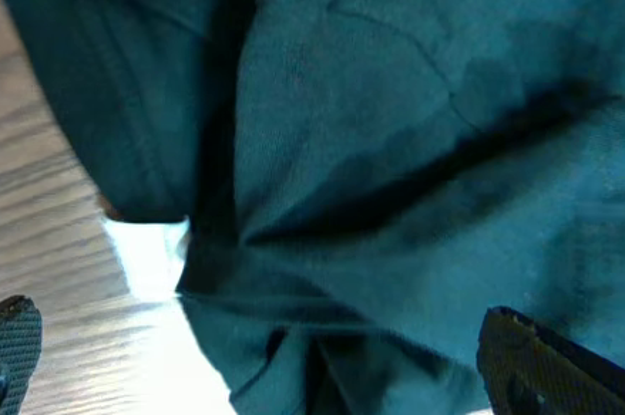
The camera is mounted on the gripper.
Prompt: Tell me which way, left or right, the TCP should go for the black cloth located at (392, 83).
Response: right

Prompt: How far ahead, along the approach direction, is the black cloth from the gripper fingers in m?
Response: 0.07 m

